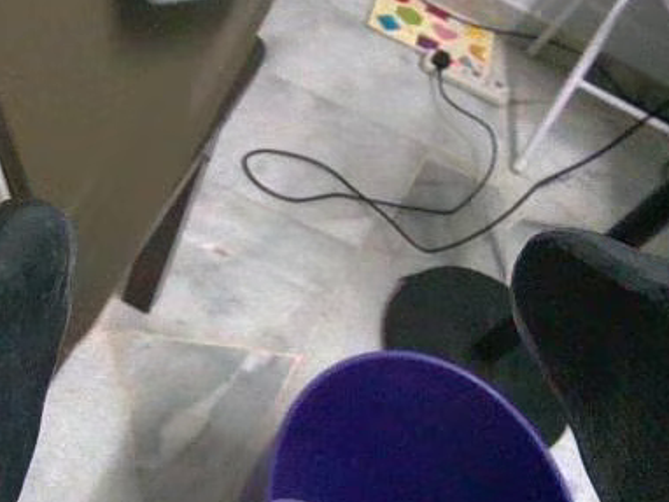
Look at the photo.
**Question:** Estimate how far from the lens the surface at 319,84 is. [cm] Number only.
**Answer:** 125.7

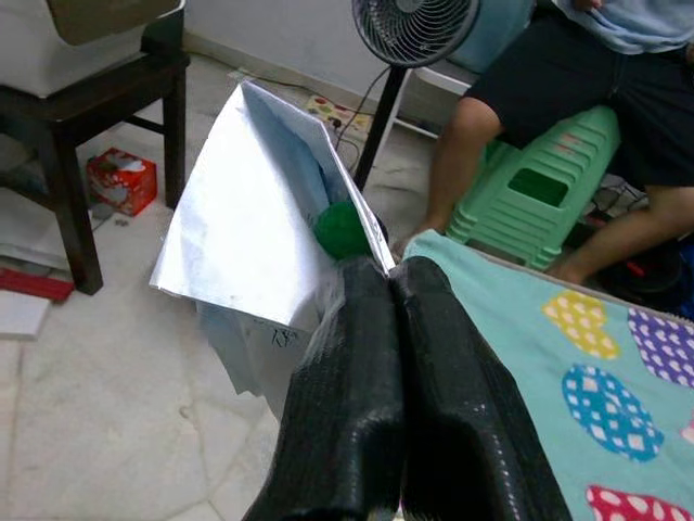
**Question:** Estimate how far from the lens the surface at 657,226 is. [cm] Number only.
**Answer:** 110.9

